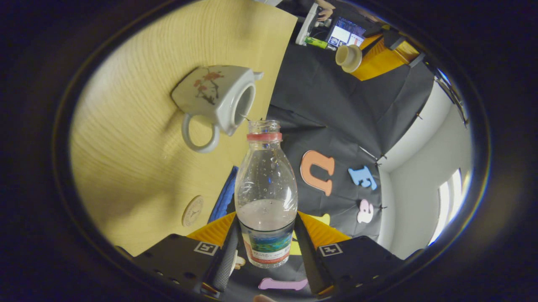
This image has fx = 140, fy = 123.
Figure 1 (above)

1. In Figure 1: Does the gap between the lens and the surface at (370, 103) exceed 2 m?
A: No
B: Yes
A
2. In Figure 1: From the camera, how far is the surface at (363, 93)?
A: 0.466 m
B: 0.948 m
B
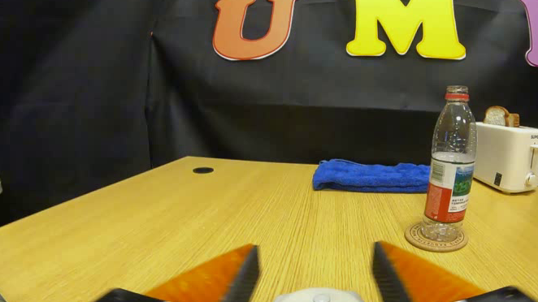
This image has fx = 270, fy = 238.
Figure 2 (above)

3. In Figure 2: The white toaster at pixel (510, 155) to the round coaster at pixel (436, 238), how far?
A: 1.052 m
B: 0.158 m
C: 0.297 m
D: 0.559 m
C
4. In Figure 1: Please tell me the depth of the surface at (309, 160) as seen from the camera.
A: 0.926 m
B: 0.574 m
A
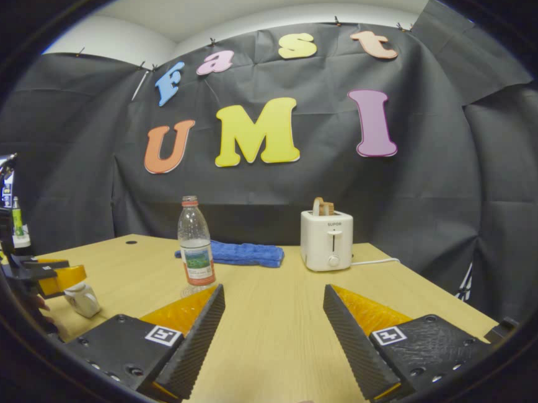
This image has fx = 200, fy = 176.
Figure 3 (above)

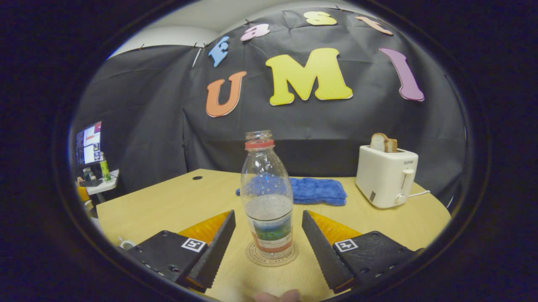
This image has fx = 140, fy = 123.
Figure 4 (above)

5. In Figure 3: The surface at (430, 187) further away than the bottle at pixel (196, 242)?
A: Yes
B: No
A
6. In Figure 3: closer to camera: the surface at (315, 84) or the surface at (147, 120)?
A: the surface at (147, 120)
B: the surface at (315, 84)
B
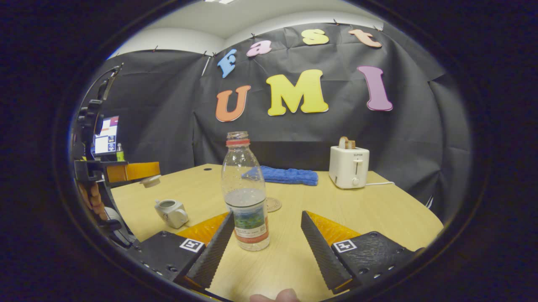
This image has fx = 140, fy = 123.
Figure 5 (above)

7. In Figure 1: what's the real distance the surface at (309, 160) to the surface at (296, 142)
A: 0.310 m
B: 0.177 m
B
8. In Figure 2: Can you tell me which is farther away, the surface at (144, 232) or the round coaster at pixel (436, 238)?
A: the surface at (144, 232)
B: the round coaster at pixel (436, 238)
A
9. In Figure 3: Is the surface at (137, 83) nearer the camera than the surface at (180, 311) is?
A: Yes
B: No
B
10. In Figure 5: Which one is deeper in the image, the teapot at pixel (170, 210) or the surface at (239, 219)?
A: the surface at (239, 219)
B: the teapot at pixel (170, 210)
B
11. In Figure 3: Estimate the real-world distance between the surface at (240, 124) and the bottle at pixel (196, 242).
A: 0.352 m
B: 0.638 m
B
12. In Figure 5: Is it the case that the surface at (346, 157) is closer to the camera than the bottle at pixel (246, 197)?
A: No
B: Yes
A
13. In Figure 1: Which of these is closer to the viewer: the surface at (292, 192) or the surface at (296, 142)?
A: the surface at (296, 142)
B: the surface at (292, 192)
B
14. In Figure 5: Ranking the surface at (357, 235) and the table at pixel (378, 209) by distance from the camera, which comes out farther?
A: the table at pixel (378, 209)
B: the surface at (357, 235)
A
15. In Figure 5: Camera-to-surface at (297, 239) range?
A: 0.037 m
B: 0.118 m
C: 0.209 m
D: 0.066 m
C
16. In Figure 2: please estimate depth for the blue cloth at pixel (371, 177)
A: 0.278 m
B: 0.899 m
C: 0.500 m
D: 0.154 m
C
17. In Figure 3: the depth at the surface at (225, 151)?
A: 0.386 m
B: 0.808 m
B
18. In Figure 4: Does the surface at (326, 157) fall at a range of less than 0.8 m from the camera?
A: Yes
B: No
A
